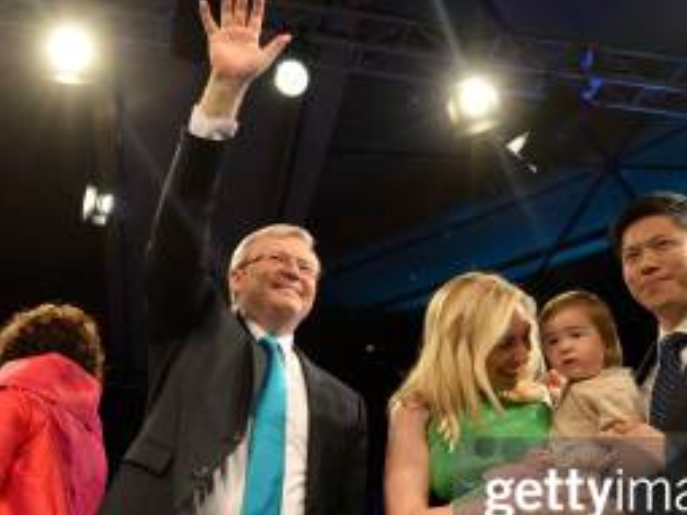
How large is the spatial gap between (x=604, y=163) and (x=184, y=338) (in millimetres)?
5006

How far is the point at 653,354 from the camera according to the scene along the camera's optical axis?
2.31 meters

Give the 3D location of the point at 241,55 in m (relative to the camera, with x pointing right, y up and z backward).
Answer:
(-0.21, 0.42, -2.24)

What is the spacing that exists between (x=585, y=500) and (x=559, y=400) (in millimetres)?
517

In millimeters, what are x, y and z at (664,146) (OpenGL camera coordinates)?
(1939, 660, -6583)

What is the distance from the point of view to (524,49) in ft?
17.3

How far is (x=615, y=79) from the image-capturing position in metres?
5.27

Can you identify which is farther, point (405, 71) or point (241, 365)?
point (405, 71)

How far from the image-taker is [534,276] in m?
8.20

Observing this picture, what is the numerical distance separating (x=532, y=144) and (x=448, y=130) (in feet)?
3.08

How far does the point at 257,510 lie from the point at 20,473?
636 mm

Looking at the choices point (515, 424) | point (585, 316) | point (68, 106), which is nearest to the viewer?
point (515, 424)

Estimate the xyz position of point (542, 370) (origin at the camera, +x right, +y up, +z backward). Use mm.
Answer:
(440, -252, -2353)

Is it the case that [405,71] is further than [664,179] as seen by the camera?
No

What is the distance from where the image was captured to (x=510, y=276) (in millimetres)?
8354

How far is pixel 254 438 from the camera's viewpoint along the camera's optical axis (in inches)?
83.1

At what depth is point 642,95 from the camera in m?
5.51

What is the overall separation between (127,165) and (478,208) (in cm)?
239

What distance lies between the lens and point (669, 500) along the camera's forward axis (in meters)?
1.86

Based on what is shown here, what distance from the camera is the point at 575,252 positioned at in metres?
7.89

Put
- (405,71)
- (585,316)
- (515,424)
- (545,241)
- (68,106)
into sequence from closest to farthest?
(515,424) < (585,316) < (405,71) < (68,106) < (545,241)

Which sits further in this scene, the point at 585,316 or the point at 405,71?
the point at 405,71

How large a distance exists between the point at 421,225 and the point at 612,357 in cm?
481
